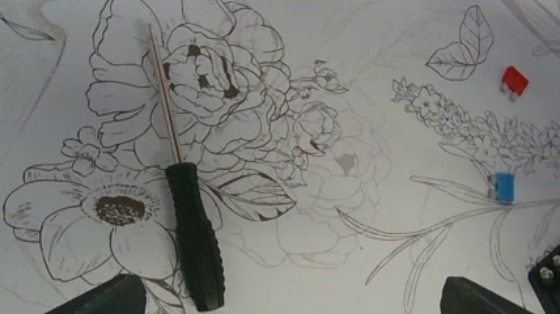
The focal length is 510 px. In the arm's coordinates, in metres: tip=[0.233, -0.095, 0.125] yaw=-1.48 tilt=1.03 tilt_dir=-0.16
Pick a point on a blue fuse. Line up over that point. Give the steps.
Blue fuse: at (501, 182)
Where the gripper would land: (200, 282)
Offset right in the image ≈ 0.205 m
Offset up in the image ≈ 0.065 m
Image right, in the arm's axes = (cos(yaw), sin(yaw)) = (cos(-1.48), sin(-1.48)) = (0.091, -0.996)
Image up, in the arm's axes = (-sin(yaw), cos(yaw)) = (0.996, 0.091)
Move = offset right · image right + offset up · image up = 0.205 · (0.091, -0.996) + 0.065 · (0.996, 0.091) = (0.083, -0.198) m
New position = tip + move = (0.233, -0.095) + (0.083, -0.198) = (0.316, -0.293) m
Distance to move = √(0.083² + (-0.198)²) = 0.215 m
Lined up before moving (within 0.02 m)? 0.215 ≥ 0.02, so no
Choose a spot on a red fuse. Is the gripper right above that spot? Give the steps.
Red fuse: at (513, 84)
Where the gripper would land: (200, 282)
Offset right in the image ≈ 0.218 m
Offset up in the image ≈ 0.134 m
Image right, in the arm's axes = (cos(yaw), sin(yaw)) = (cos(-1.48), sin(-1.48)) = (0.091, -0.996)
Image up, in the arm's axes = (-sin(yaw), cos(yaw)) = (0.996, 0.091)
Move = offset right · image right + offset up · image up = 0.218 · (0.091, -0.996) + 0.134 · (0.996, 0.091) = (0.153, -0.205) m
New position = tip + move = (0.233, -0.095) + (0.153, -0.205) = (0.386, -0.300) m
Distance to move = √(0.153² + (-0.205)²) = 0.256 m
Lined up (within 0.02 m)? 0.256 ≥ 0.02, so no
